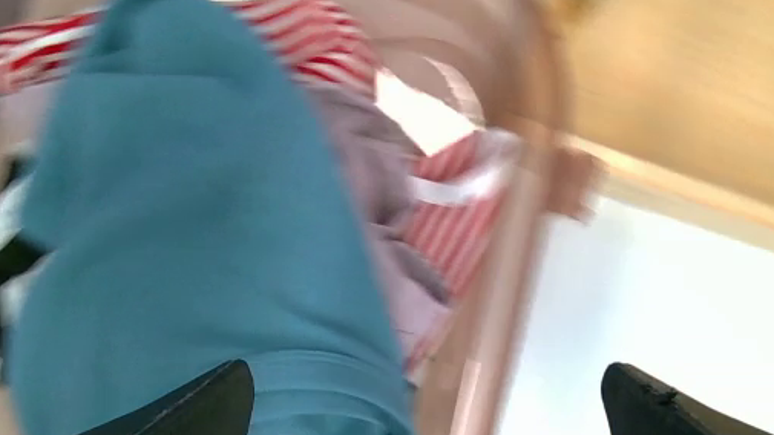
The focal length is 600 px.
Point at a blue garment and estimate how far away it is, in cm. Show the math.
Pixel: (195, 216)
Opposite edges: (24, 205), (364, 244)
Size in the image = sqrt((364 - 24)**2 + (244 - 205)**2) = 342 px
True size ~ 16.3 cm
Distance = focal length * true size / size in the image = 600 * 16.3 / 342 = 28.6 cm
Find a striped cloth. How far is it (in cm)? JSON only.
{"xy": [307, 29], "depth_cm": 31.9}
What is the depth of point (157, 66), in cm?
26.5
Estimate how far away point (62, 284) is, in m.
0.273
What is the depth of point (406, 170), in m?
0.349
